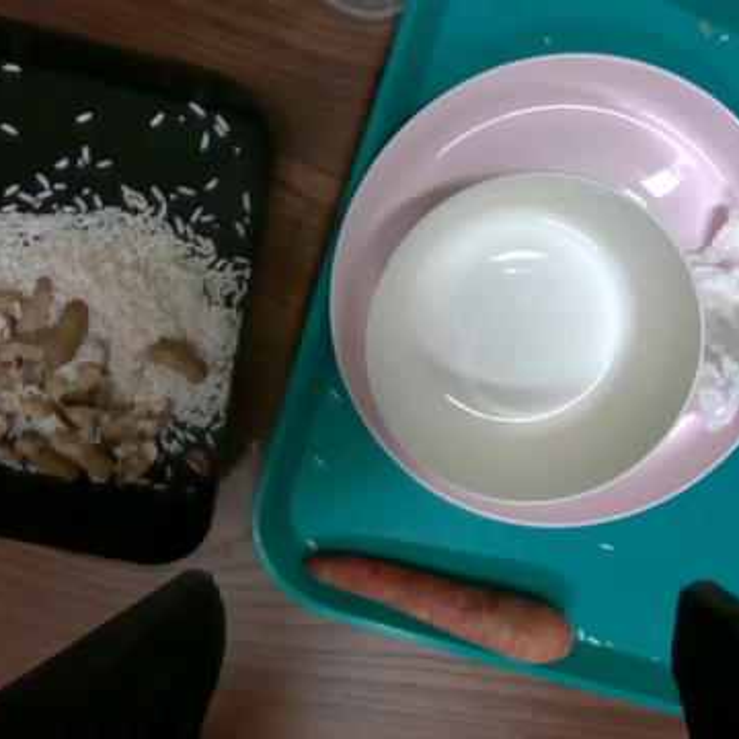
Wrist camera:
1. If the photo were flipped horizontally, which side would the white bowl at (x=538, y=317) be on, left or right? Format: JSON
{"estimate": "left"}
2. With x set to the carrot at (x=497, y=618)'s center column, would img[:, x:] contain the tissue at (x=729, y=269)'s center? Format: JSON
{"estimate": "yes"}
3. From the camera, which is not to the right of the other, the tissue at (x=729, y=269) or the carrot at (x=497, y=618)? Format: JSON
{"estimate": "the carrot"}
